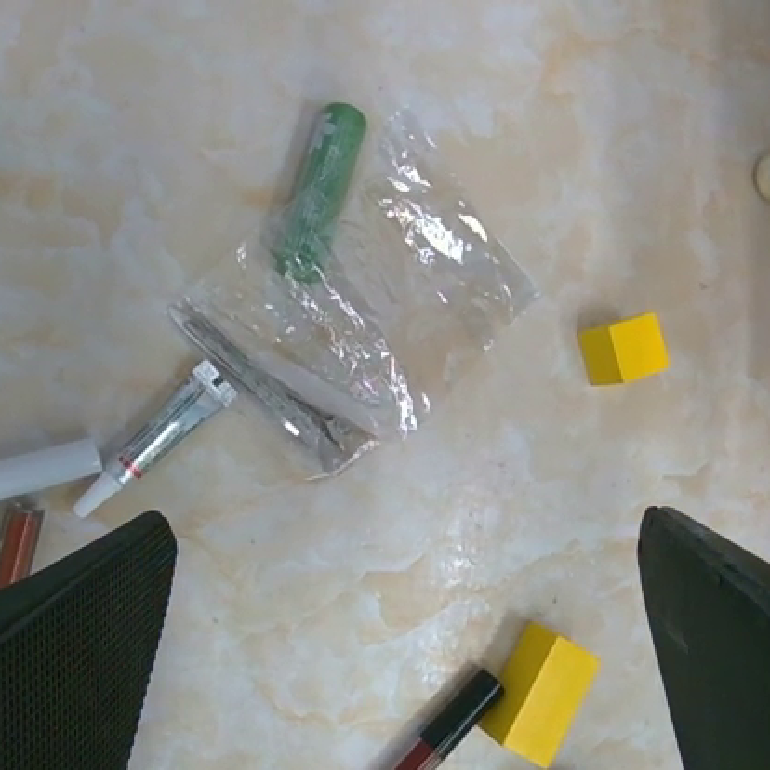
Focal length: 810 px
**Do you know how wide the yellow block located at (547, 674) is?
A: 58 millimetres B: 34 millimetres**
B

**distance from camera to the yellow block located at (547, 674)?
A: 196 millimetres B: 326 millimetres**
B

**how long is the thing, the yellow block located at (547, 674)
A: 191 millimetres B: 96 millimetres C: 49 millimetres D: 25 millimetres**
C

